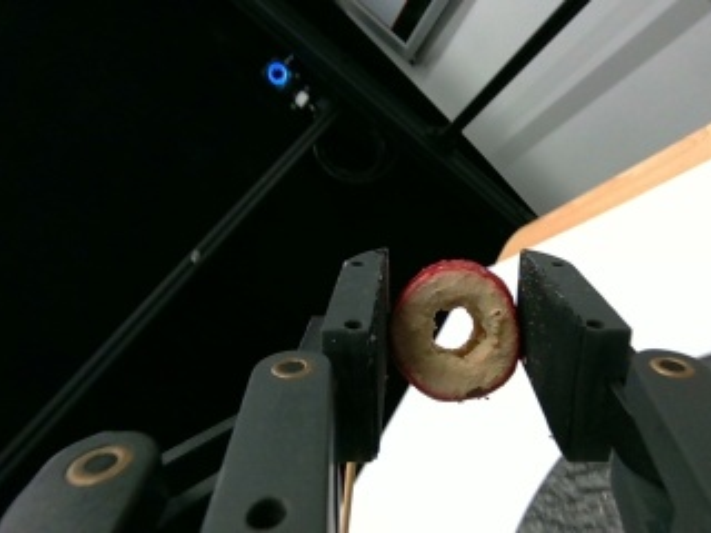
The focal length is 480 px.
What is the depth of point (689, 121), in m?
1.416
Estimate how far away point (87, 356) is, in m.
1.118
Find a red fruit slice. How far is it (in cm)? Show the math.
Location: (454, 374)
Endpoints: (455, 260), (455, 400)
Size in the image = 400 - 260 = 140 px
True size ≈ 3.0 cm
Depth = focal length × true size / size in the image = 480 × 3.0 / 140 = 10.3 cm
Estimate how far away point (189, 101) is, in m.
1.373
